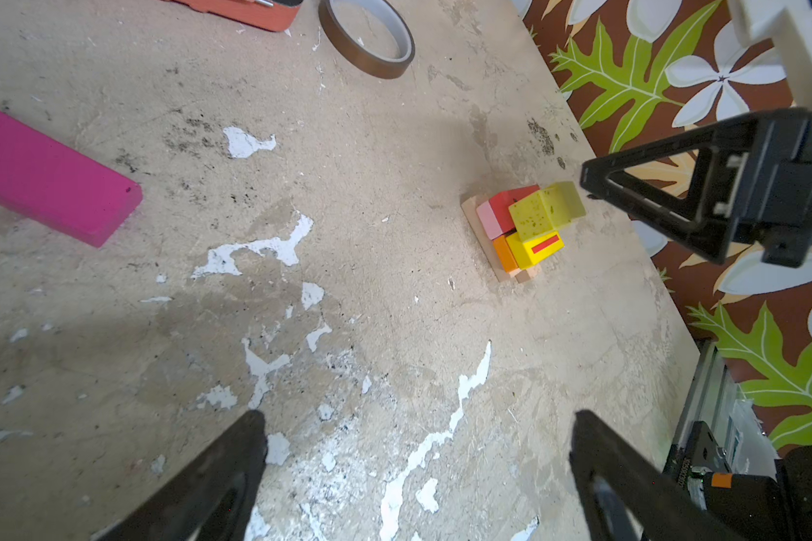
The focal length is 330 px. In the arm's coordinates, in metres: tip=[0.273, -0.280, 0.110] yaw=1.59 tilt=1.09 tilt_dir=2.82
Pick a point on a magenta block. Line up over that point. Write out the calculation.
Magenta block: at (38, 173)
Going straight down, the gripper lands at: (306, 441)
Error right in the image ≈ -0.129 m
Error up in the image ≈ 0.087 m
Image right, in the arm's axes = (cos(yaw), sin(yaw)) = (cos(1.59), sin(1.59)) = (-0.019, 1.000)
Image up, in the arm's axes = (-sin(yaw), cos(yaw)) = (-1.000, -0.019)
Move = error right * image right + error up * image up = -0.129 * (-0.019, 1.000) + 0.087 * (-1.000, -0.019) = (-0.085, -0.131) m
Target = tip + move = (0.273, -0.280) + (-0.085, -0.131) = (0.188, -0.411) m
Length of the move = sqrt((-0.085)^2 + (-0.131)^2) = 0.156 m
Lined up before the move (within 0.02 m)? 0.156 >= 0.02, so no
